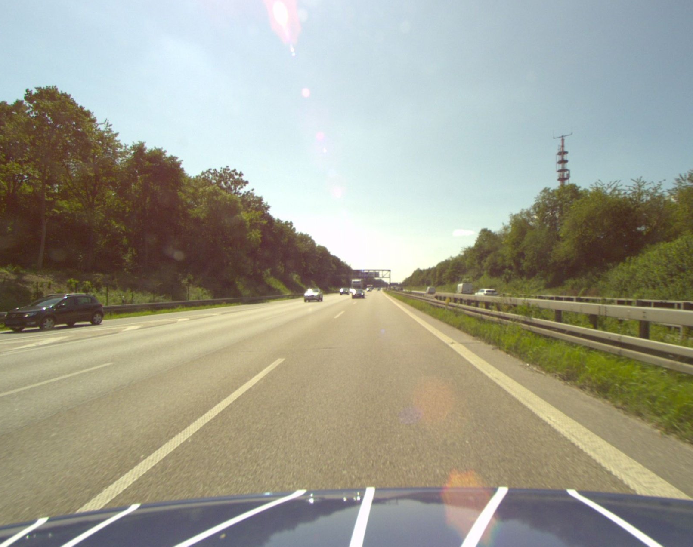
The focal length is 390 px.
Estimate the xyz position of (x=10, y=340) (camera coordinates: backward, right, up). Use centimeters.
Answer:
(-1522, -1233, -254)

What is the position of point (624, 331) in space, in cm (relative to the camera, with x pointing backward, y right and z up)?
(-679, 510, -107)

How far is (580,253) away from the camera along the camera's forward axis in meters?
52.1

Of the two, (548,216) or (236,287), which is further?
(548,216)

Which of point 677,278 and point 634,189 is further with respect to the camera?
point 634,189

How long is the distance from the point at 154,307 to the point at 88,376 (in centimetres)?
2332

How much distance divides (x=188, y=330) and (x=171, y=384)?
10.2 meters

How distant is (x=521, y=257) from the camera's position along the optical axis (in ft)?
251

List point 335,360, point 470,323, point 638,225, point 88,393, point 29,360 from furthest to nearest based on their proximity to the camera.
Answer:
point 638,225
point 470,323
point 29,360
point 335,360
point 88,393

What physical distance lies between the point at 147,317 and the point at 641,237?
57.3 metres

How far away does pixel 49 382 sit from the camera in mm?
7729

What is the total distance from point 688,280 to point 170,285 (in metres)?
47.9

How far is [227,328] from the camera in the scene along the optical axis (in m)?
17.2

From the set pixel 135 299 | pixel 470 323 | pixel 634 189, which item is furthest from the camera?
pixel 634 189

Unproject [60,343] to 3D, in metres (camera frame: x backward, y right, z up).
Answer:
(-13.89, -9.65, -2.43)

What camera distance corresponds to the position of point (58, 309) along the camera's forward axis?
18575mm

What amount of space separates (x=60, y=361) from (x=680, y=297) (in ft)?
133

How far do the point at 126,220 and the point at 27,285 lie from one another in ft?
62.8

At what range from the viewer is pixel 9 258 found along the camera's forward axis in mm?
39058

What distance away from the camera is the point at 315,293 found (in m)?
47.0

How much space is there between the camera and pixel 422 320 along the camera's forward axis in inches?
723

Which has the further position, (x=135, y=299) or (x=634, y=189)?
(x=634, y=189)

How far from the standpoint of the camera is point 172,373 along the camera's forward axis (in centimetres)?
819
